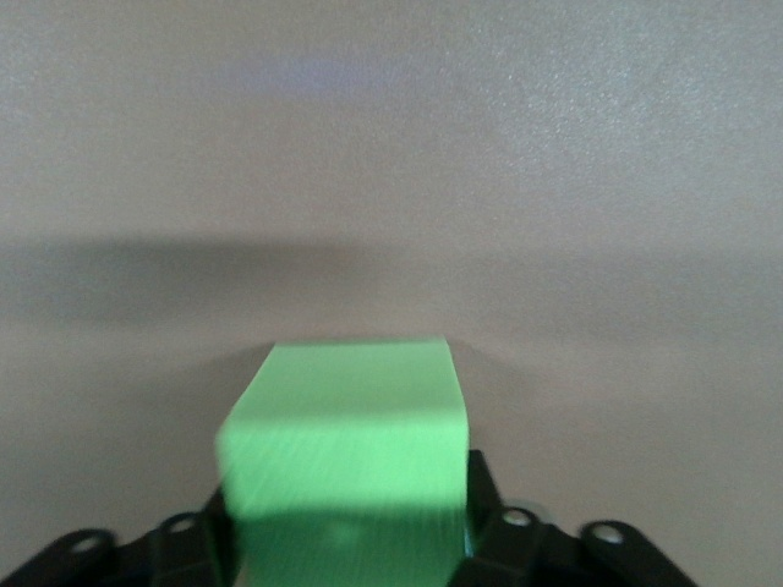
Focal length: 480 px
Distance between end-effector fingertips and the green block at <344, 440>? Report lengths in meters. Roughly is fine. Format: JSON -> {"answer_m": 0.05}
